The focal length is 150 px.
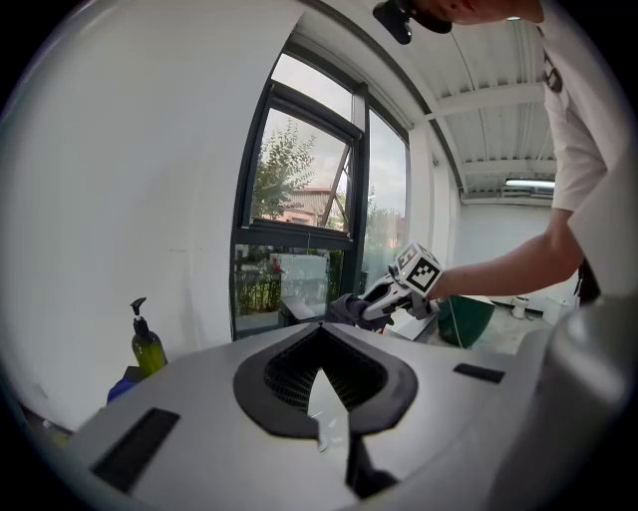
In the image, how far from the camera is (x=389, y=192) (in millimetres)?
1447

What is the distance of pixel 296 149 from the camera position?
78.4 centimetres

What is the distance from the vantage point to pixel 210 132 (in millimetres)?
280

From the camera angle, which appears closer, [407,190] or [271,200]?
[271,200]

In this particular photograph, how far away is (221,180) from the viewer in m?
0.32

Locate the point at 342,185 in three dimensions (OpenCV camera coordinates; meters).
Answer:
(0.168, -0.476, 1.009)

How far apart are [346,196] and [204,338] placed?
42.50 inches

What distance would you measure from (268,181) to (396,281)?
73.9 cm

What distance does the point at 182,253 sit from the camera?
291 millimetres

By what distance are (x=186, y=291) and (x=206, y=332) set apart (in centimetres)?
13.0

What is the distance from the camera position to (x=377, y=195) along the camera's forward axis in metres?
1.32

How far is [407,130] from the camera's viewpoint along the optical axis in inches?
53.32

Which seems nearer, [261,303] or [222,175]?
[222,175]

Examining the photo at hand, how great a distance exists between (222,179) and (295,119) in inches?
30.17

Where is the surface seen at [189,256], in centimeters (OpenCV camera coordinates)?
(-31.5, 1.2, 30.2)

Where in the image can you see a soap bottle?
[148,343]

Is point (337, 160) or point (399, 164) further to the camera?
point (399, 164)

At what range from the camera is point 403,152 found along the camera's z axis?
5.245 feet
